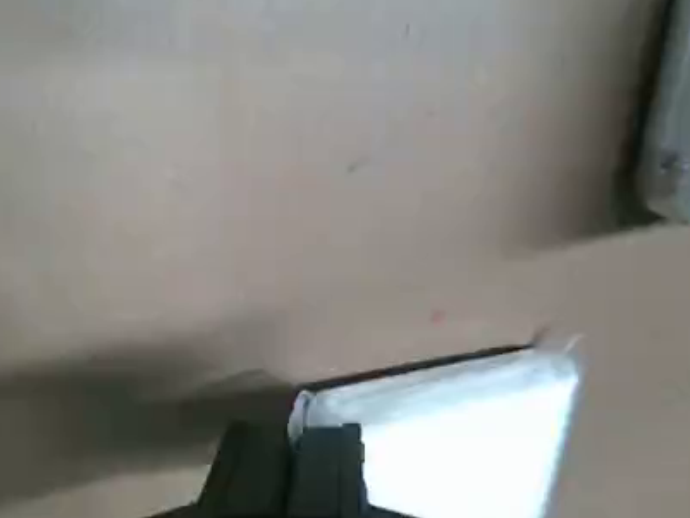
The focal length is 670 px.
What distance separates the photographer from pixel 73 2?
0.121 metres

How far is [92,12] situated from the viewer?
12.4 centimetres

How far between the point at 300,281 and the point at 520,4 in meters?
0.092

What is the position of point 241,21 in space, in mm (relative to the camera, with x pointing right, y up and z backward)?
(-22, 50, -138)

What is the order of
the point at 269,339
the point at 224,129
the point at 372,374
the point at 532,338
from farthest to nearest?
1. the point at 532,338
2. the point at 372,374
3. the point at 269,339
4. the point at 224,129

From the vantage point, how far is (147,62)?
13.2 centimetres

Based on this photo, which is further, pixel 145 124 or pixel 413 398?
pixel 413 398

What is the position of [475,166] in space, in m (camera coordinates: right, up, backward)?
(0.036, 0.026, -0.186)

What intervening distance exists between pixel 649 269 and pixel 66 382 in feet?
0.670

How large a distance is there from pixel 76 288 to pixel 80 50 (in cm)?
5.0

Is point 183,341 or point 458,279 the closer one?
point 183,341

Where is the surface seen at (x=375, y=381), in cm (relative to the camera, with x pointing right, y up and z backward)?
(0.9, -3.6, -20.0)

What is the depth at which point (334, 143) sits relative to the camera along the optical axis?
16.1cm

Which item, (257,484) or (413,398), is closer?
(257,484)

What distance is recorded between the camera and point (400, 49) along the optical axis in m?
0.160

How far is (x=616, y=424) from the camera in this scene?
28.3 cm

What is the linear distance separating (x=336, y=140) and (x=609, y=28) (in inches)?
3.63

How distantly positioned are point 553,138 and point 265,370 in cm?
10.7

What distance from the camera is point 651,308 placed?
0.261 m

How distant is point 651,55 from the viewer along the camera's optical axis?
0.670 ft

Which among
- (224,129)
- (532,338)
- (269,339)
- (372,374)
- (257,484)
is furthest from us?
(532,338)

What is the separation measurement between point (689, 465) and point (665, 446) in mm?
36

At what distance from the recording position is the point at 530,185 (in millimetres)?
200
